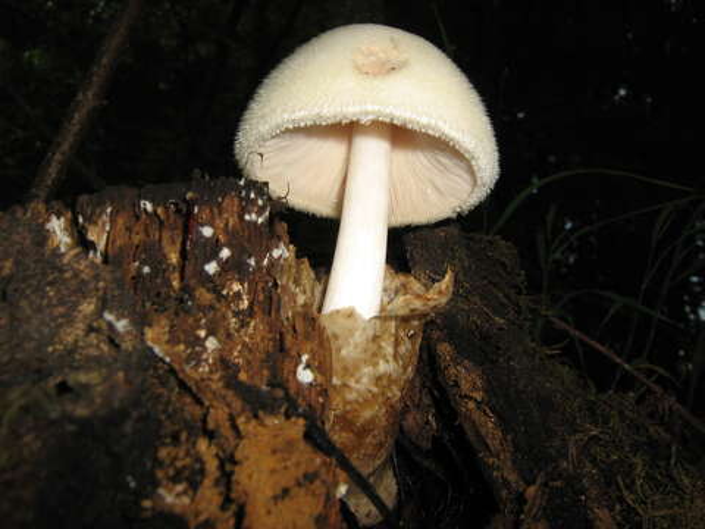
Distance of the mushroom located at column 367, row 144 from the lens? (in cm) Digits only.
25.4

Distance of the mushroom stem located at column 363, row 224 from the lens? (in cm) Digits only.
24.6

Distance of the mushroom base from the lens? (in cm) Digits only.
20.9

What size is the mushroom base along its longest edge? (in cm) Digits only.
8.9

